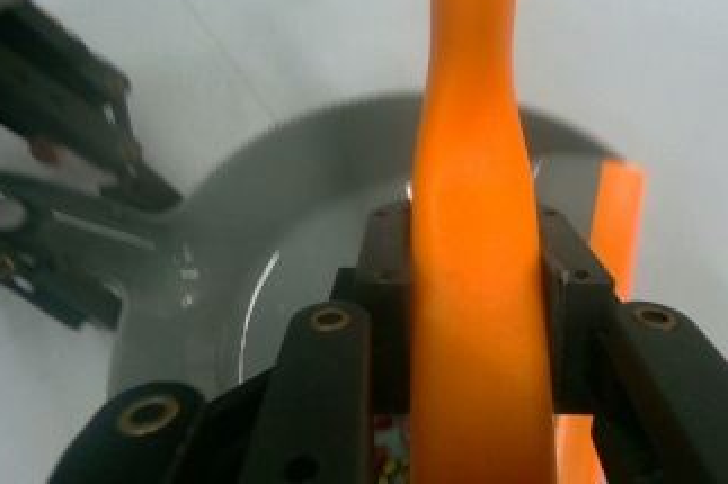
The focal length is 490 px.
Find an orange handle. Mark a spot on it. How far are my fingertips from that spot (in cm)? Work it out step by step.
Where the fingertips would meet: pixel (457, 241), depth ~ 11.2 cm
Orange handle: pixel (481, 345), depth ~ 7.6 cm
Forward = object depth - fingertip depth = 7.6 - 11.2 = -3.6 cm
Right of the fingertips ~ 0.1 cm
Down from the fingertips ~ 1.4 cm
Total distance = sqrt(forward**2 + right**2 + down**2) = sqrt((-3.6)**2 + 0.1**2 + 1.4**2) = 3.9 cm
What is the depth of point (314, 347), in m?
0.065
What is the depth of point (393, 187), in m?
0.201
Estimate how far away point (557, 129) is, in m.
0.198
